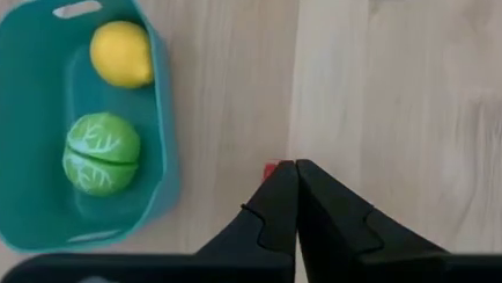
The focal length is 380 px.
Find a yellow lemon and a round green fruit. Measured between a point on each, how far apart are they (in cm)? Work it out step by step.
Yellow lemon: pixel (120, 44), depth ≈ 23.9 cm
Round green fruit: pixel (102, 139), depth ≈ 22.9 cm
Offset across the image ≈ 6.0 cm
Depth offset = 23.9 - 22.9 = 1.0 cm
Distance = √(offset across the image² + depth offset²) = √(6.0² + 1.0²) = 6.1 cm
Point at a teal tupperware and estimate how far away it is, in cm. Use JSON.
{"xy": [49, 89], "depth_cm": 27.3}
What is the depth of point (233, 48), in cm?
26.6
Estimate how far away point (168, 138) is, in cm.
23.7
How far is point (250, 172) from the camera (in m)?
0.250
